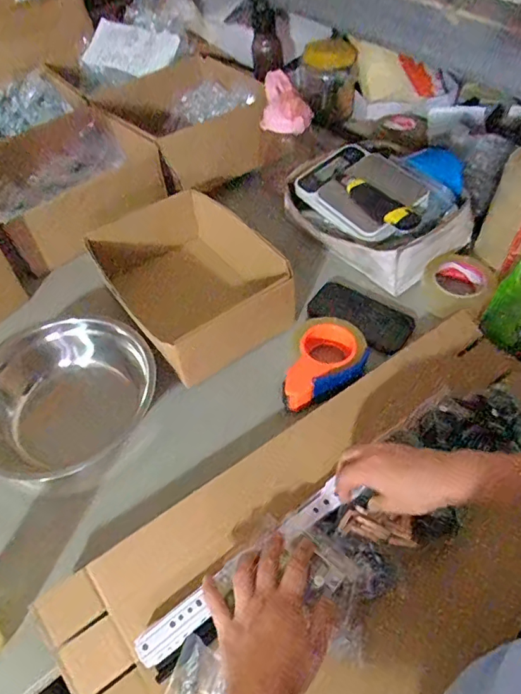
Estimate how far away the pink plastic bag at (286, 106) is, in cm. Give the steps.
Edges: (281, 70), (281, 134)
Physical size across the line of sight ≈ 12.1 cm
Size in the image = 134 - 70 = 64 px
Focal length ≈ 480 px
Depth = focal length × physical size / size in the image = 480 × 12.1 / 64 = 90.8 cm
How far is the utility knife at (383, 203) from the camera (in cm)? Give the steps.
Edges: (336, 177), (417, 226)
Physical size across the line of sight ≈ 15.4 cm
Size in the image = √((417 - 336)² + (226 - 177)²) = 95 px
Depth = focal length × physical size / size in the image = 480 × 15.4 / 95 = 77.8 cm
